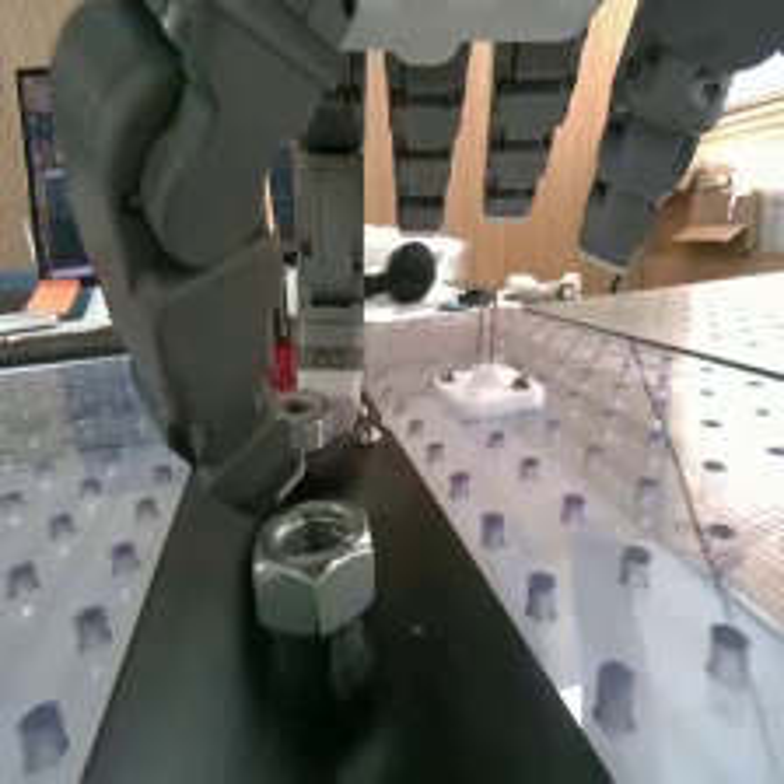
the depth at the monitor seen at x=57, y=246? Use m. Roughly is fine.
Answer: It's roughly 0.94 m from the lens.
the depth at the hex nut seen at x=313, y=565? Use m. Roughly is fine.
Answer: It's roughly 0.07 m from the lens.
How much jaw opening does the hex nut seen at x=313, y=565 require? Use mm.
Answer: Roughly 18 mm.
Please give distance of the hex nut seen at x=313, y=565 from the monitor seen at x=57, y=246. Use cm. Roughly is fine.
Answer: Roughly 112 cm.
